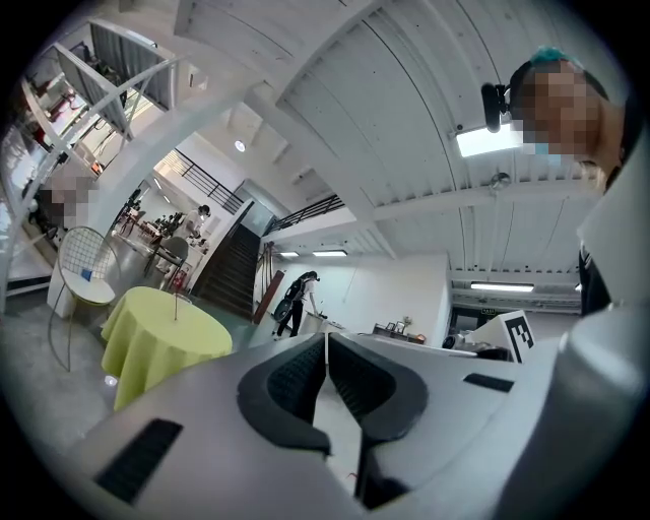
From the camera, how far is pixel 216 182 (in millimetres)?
5201

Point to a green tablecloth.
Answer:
(153, 341)

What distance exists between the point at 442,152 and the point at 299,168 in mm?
6464

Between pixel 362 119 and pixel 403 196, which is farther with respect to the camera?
pixel 403 196

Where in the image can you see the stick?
(176,311)

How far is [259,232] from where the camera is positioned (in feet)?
24.14

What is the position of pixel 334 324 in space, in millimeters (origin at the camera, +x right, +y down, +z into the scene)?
(184, 1186, 2672)

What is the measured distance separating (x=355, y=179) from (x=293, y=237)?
2539mm

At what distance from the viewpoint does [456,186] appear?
4.325 feet

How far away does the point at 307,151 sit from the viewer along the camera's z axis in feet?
5.21

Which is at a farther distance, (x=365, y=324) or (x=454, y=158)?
(x=365, y=324)

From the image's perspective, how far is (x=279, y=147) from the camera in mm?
5622

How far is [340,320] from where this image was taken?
304.5cm

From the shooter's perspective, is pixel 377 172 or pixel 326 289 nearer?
pixel 377 172

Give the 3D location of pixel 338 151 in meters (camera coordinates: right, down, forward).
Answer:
(0.174, -1.330, 1.654)

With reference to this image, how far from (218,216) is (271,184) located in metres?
2.90

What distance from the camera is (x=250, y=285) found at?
3690mm

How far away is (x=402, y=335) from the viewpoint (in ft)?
6.77

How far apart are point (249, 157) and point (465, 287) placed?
9.26 meters
